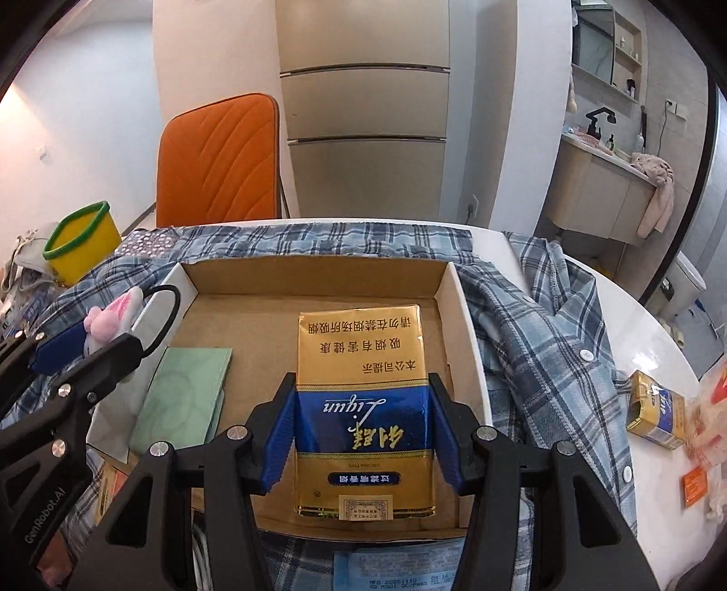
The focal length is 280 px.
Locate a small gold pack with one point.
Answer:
(654, 409)

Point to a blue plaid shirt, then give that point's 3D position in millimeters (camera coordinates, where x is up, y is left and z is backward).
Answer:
(536,337), at (-21, -121, -167)

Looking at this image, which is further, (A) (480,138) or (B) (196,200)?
(A) (480,138)

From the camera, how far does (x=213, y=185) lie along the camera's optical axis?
0.413 metres

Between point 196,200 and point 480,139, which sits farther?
point 480,139

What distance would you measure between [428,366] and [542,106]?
1.071 m

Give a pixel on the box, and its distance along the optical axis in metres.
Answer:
(314,273), 0.223 metres

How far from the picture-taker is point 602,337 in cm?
18.8

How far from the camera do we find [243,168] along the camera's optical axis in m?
0.369

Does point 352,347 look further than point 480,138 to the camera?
No

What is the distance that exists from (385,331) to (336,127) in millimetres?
866

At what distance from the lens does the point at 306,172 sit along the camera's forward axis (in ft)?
2.853

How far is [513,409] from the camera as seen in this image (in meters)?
0.156

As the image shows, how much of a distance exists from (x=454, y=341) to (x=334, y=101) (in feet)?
2.752

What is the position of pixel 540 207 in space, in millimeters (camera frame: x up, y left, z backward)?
(415, -745, -952)

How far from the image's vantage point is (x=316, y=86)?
0.647m

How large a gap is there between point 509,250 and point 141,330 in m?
0.385

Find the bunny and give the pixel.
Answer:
(109, 316)

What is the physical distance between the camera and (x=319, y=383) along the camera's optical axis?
106 millimetres

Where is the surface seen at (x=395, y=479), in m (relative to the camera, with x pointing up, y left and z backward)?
(-0.064, -0.012, -0.089)

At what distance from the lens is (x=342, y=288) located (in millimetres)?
231
